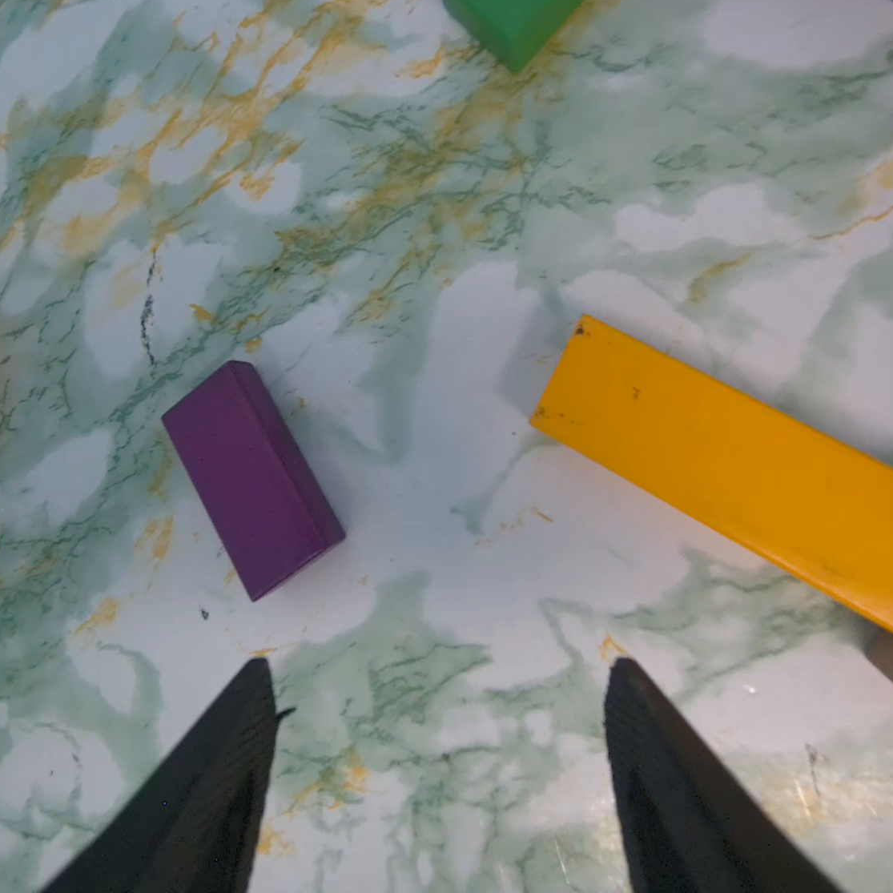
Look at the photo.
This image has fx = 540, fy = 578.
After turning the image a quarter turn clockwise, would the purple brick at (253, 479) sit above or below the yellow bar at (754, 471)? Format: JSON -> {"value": "above"}
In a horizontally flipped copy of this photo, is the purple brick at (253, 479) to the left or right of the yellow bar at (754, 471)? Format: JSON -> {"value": "right"}
